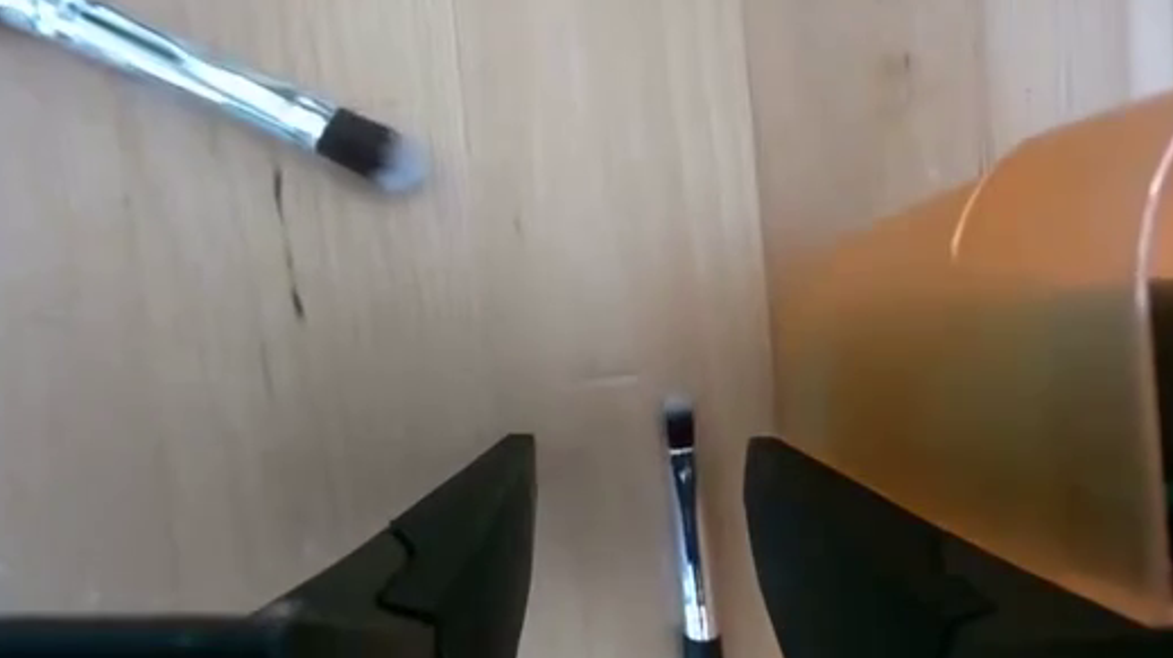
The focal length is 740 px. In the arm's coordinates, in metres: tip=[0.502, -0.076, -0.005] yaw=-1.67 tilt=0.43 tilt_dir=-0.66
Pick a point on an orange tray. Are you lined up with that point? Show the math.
Orange tray: at (991, 371)
Where the gripper would land: (647, 465)
Offset right in the picture ≈ 0.024 m
Offset up in the picture ≈ 0.015 m
Picture right, in the arm's axes = (cos(yaw), sin(yaw)) = (cos(-1.67), sin(-1.67)) = (-0.099, -0.995)
Picture up, in the arm's axes = (-sin(yaw), cos(yaw)) = (0.995, -0.099)
Move = offset right · picture right + offset up · picture up = 0.024 · (-0.099, -0.995) + 0.015 · (0.995, -0.099) = (0.013, -0.025) m
Goal = tip + move = (0.502, -0.076) + (0.013, -0.025) = (0.515, -0.101) m
Length of the move = √(0.013² + (-0.025)²) = 0.028 m
Lined up (within 0.02 m)? 0.028 ≥ 0.02, so no
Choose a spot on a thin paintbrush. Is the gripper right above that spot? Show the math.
Thin paintbrush: at (690, 586)
Where the gripper would land: (647, 465)
Offset right in the picture ≈ 0.008 m
Offset up in the picture ≈ -0.019 m
Picture right, in the arm's axes = (cos(yaw), sin(yaw)) = (cos(-1.67), sin(-1.67)) = (-0.099, -0.995)
Picture up, in the arm's axes = (-sin(yaw), cos(yaw)) = (0.995, -0.099)
Move = offset right · picture right + offset up · picture up = 0.008 · (-0.099, -0.995) + (-0.019) · (0.995, -0.099) = (-0.020, -0.006) m
Goal = tip + move = (0.502, -0.076) + (-0.020, -0.006) = (0.482, -0.082) m
Length of the move = √((-0.020)² + (-0.006)²) = 0.021 m
Lined up (within 0.02 m)? 0.021 ≥ 0.02, so no
